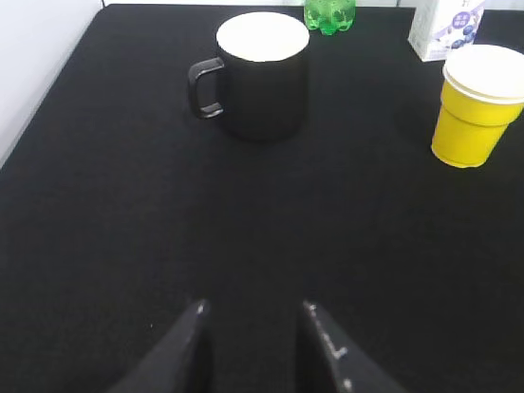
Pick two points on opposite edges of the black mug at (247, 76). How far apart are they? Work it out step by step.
Real size ≈ 10.6 cm
Endpoints: (188, 74), (307, 78)
Size in pixels = √((307 − 188)² + (78 − 74)²) = 119 px
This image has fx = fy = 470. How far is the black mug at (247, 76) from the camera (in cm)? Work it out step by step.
Depth = focal length × real size ÷ size in pixels = 470 × 10.6 ÷ 119 = 41.9 cm
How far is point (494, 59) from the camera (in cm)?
37.5
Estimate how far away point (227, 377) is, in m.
0.288
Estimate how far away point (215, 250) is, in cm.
35.2
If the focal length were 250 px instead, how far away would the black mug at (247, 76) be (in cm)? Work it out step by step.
Depth = focal length × real size ÷ size in pixels = 250 × 10.6 ÷ 119 = 22.3 cm
